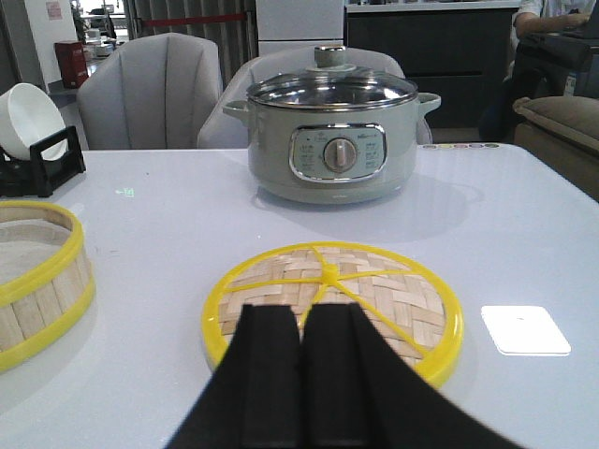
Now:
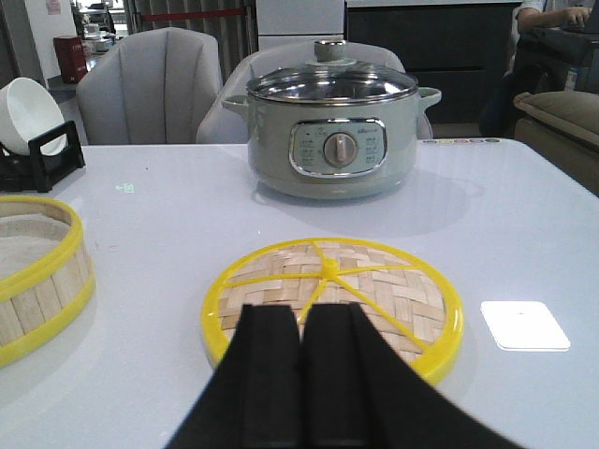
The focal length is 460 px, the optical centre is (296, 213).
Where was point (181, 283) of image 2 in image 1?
[181, 288]
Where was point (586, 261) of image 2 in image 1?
[585, 266]
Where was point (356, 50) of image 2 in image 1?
[355, 55]
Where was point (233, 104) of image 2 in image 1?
[233, 109]
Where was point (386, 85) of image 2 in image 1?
[385, 91]
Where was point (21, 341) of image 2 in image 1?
[22, 347]
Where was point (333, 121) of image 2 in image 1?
[333, 126]
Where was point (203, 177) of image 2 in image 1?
[203, 182]
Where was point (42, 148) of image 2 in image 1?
[43, 153]
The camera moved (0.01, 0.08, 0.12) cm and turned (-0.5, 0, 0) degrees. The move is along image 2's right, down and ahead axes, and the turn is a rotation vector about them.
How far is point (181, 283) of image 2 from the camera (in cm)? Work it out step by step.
Match in image 1: (181, 288)
Lens distortion: small
With the camera's turn undone = (181, 288) rotated by (0.5, 0, 0) degrees = (181, 284)
Shift in y = 284 - 283 = 1 px, too small to triangulate
Estimated depth ≈ 46.1 cm
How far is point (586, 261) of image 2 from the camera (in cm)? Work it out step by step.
Match in image 1: (585, 266)
Lens distortion: small
With the camera's turn undone = (585, 266) rotated by (0.5, 0, 0) degrees = (585, 262)
Shift in x = 585 - 586 = -1 px, too small to triangulate
Estimated depth ≈ 47.7 cm
